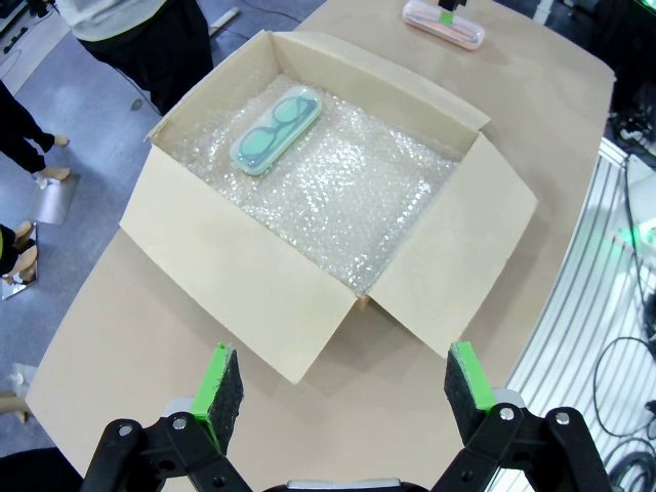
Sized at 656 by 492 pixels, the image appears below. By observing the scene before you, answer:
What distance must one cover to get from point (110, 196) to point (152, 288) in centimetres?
141.0

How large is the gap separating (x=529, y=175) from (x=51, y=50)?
134.68 inches

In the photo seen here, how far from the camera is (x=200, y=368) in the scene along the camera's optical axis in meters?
0.465

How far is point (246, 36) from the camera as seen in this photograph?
5.974 ft

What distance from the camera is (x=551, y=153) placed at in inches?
20.24

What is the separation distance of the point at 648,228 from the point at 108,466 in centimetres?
91.0

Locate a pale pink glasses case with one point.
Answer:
[444, 25]

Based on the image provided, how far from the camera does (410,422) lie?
0.425 m

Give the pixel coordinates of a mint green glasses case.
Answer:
(276, 127)

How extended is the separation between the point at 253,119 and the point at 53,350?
0.510 m

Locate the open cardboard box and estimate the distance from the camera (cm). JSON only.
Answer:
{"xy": [256, 298], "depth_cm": 41.0}

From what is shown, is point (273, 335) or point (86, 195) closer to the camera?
point (273, 335)

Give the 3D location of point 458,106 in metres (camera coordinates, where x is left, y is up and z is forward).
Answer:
(-0.177, 0.197, 0.456)

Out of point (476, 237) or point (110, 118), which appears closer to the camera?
point (476, 237)

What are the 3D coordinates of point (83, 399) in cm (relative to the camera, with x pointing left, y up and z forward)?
(38.3, -23.1, 46.1)

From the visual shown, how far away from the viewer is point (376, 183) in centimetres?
50.5

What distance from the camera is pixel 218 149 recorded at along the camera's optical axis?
1.768ft

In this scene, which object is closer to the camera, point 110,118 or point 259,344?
point 259,344

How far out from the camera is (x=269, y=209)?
505 millimetres

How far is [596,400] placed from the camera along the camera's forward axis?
0.528 m
